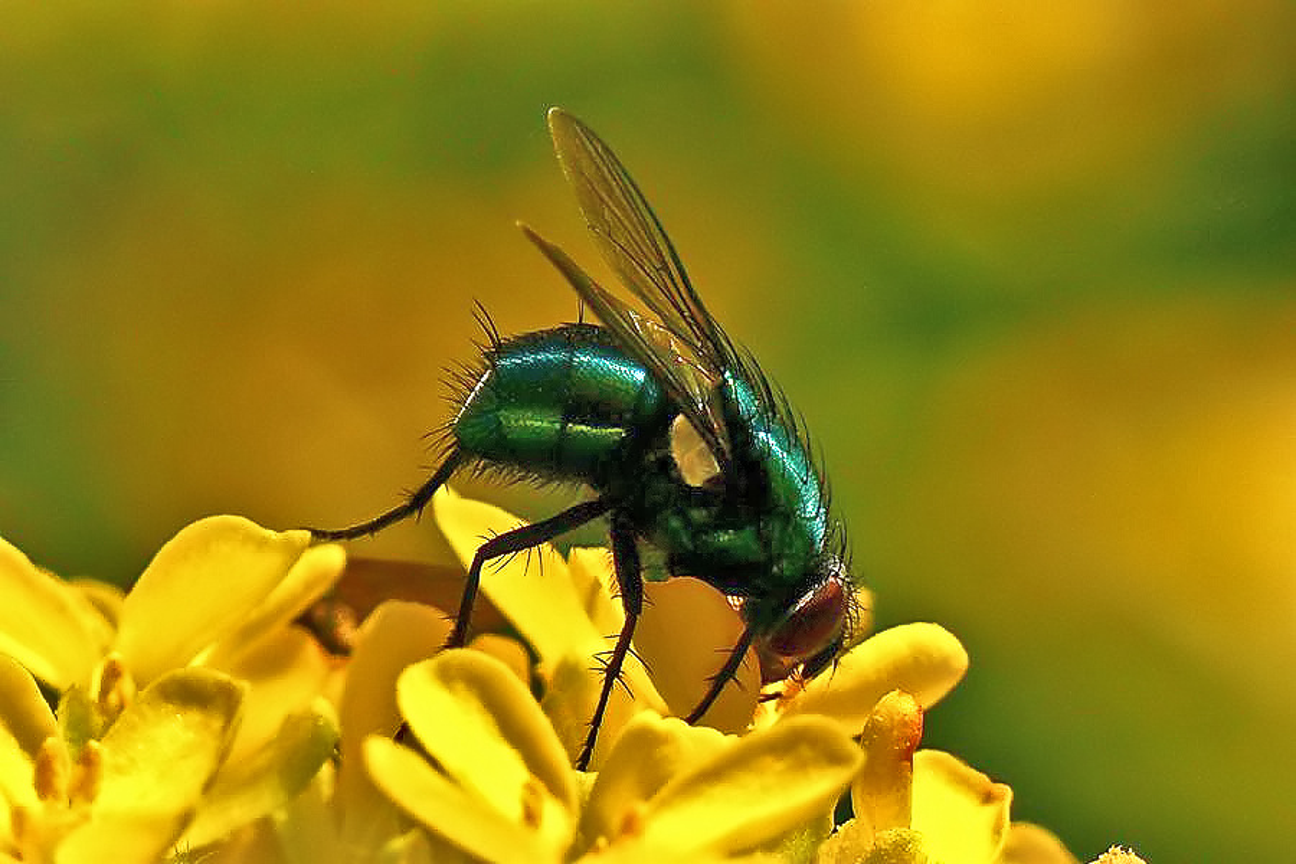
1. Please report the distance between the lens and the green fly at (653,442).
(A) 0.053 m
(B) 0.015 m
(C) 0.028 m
A
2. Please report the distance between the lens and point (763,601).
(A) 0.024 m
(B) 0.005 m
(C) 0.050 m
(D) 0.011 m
C
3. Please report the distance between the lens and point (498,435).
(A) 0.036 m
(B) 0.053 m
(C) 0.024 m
B
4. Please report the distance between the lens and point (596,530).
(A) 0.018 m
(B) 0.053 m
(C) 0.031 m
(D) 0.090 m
B
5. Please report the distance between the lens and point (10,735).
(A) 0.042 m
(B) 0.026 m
A
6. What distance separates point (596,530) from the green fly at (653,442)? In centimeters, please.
0.2 cm.
